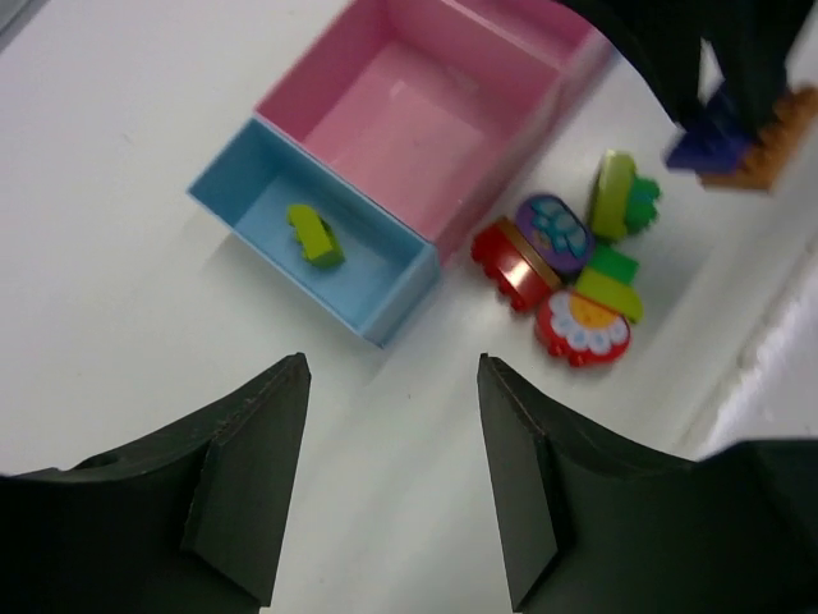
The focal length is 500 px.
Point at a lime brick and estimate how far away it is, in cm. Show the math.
Position in the image: (313, 237)
Edges: (302, 204), (327, 267)
Span in the image = sqrt((327 - 302)^2 + (267 - 204)^2) = 68 px
Real span: about 5.0 cm
Depth = focal length * real span / span in the image = 500 * 5.0 / 68 = 36.8 cm
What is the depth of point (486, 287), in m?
0.38
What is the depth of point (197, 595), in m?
0.08
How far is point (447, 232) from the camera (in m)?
0.33
